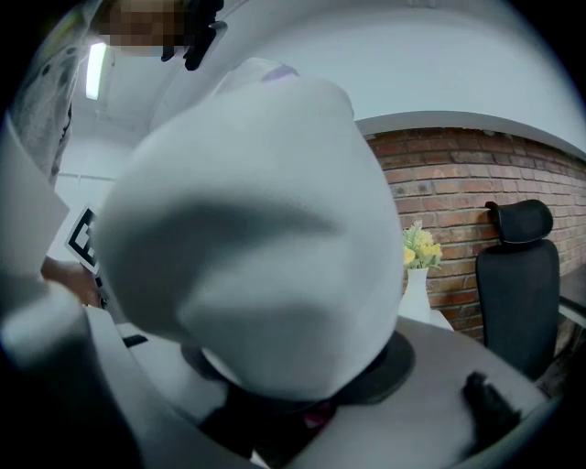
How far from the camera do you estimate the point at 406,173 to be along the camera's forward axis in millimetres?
414

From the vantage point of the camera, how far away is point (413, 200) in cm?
40.7

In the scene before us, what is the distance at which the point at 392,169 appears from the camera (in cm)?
43.8

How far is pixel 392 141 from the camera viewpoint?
0.43m

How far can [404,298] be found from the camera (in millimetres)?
324
